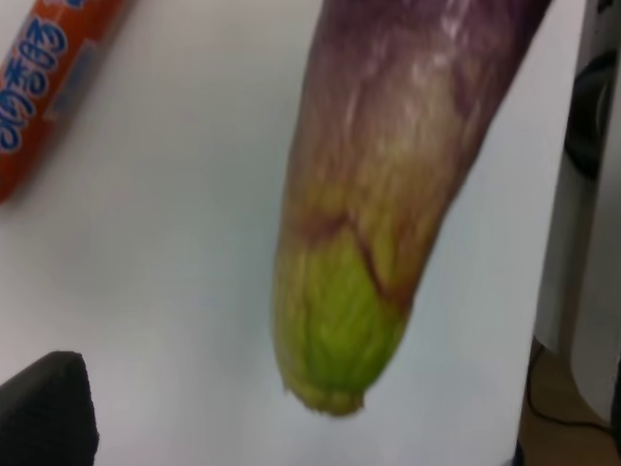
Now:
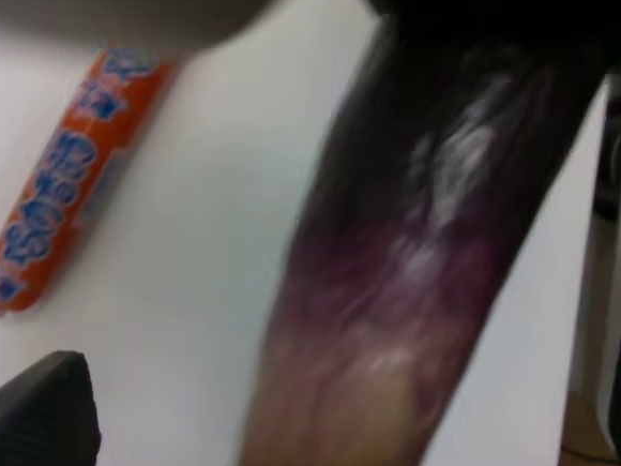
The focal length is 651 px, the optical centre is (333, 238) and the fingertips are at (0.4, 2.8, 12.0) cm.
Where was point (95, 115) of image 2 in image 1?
[66, 1]
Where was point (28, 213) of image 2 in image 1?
out of view
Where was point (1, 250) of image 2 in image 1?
out of view
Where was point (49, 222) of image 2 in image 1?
[19, 113]
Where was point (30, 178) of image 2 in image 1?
[0, 68]
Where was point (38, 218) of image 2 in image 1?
[7, 108]
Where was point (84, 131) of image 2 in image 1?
[54, 19]
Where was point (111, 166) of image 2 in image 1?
[84, 59]
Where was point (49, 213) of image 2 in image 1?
[19, 104]
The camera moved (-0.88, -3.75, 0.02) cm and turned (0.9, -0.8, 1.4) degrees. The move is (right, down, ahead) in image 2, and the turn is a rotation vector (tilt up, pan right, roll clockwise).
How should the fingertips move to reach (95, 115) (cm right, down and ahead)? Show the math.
In image 1: (66, 1)
Lens distortion: small
Without the rotation = (66, 1) rotated by (-0.9, 0.8, -1.4) degrees = (72, 20)
Shift in y = 20 - 115 = -95 px
Pixels from centre = 20 - 238 = -218 px
Depth = (focal length * move down - pixels from centre * move ahead) / shift = (651 * (-3.75) - (-218) * 0.02) / (-95) = (-2441.25 - (-4.36)) / (-95) = -2436.89 / (-95) = 25.7 cm
Right of the camera = (x - centre x) * depth / focal length = (95 - 333) * 25.7 / 651 = -9.4 cm
Down from the camera = (y - centre y) * depth / focal length = (115 - 238) * 25.7 / 651 = -4.9 cm
From the fingertips = (right, down, depth) - fingertips = (-9.4, -4.9, 25.7) - (0.4, 2.8, 12.0) = (-9.8, -7.7, 13.7) cm
Would closing now pinch that exact spot? no
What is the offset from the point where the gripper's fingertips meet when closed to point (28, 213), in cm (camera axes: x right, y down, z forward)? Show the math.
In image 1: out of view, so can't triangulate
Estimated depth: about 27.2 cm
Right of the camera: about -12.6 cm
Down from the camera: about -1.0 cm
From the fingertips = (right, down, depth) - fingertips = (-12.6, -1.0, 27.2) - (0.4, 2.8, 12.0) = (-13.0, -3.8, 15.2) cm
Would closing now pinch that exact spot? no
